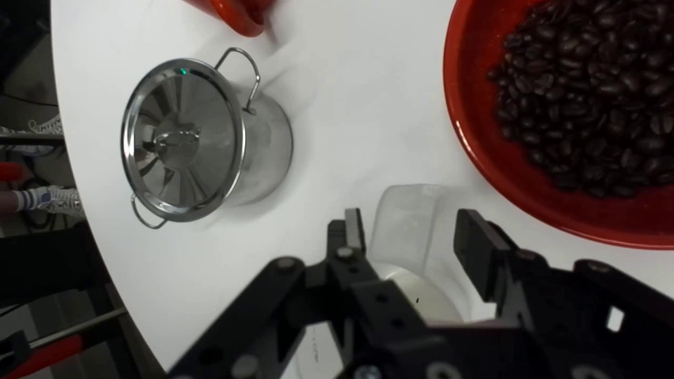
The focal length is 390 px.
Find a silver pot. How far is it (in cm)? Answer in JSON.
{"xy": [207, 146], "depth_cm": 23.0}
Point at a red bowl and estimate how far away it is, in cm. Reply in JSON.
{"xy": [616, 221], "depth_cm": 17.2}
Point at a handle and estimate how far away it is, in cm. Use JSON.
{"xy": [233, 49], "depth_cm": 29.8}
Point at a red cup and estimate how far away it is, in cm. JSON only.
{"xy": [249, 15], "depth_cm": 24.6}
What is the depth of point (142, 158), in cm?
24.9
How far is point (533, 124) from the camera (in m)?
0.204
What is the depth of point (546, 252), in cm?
22.7
